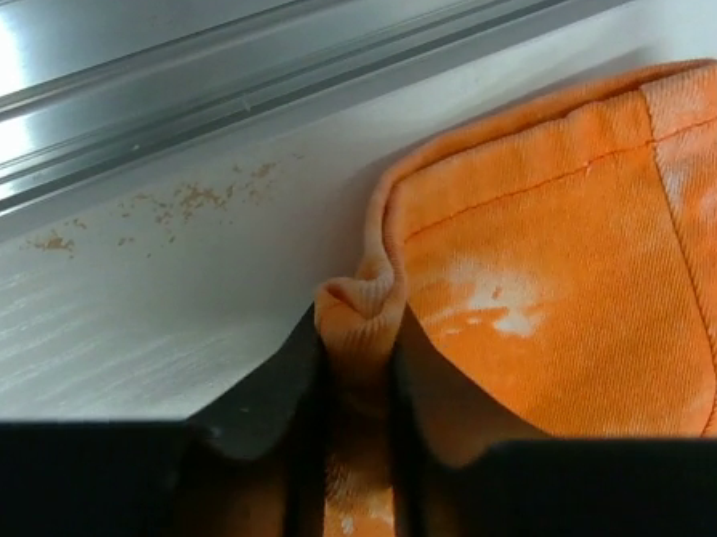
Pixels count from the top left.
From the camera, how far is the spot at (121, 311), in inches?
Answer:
5.3 inches
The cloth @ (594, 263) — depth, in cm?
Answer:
16.4 centimetres
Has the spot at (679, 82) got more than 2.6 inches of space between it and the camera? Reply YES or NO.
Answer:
YES
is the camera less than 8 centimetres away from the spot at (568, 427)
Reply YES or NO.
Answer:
NO
